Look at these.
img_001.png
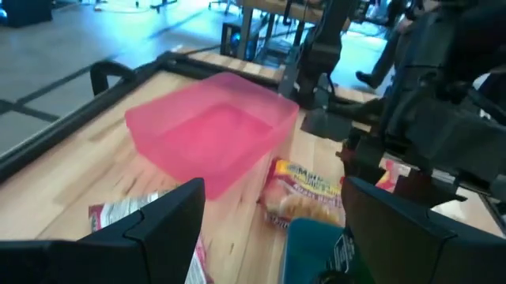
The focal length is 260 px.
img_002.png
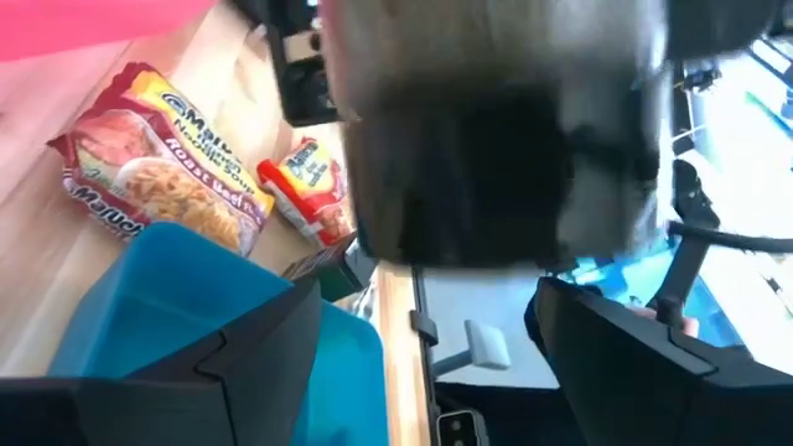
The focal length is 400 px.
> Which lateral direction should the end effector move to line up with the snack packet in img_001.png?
left
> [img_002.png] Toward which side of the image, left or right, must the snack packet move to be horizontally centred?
right
